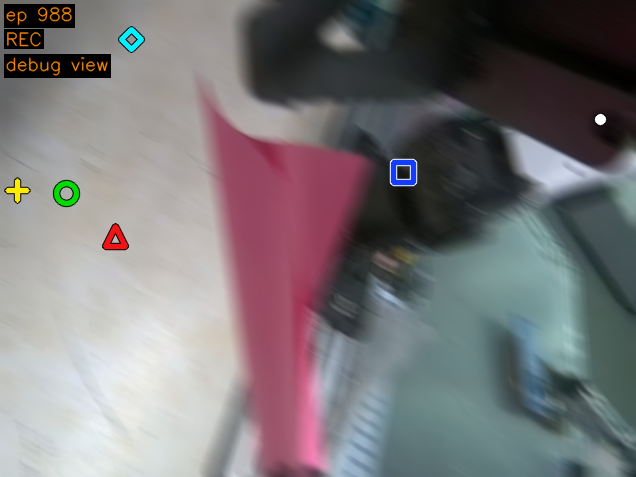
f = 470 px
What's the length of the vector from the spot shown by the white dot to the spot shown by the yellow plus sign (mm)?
Best guess: 264 mm.

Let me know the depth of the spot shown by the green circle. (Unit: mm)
Around 262 mm.

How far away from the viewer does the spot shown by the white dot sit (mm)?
The spot shown by the white dot sits about 110 mm away.

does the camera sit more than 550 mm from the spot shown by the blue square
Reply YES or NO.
NO

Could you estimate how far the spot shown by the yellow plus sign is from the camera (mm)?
Looks like 243 mm.

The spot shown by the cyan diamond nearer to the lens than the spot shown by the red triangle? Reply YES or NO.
NO

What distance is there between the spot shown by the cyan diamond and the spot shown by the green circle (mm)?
Best guess: 123 mm.

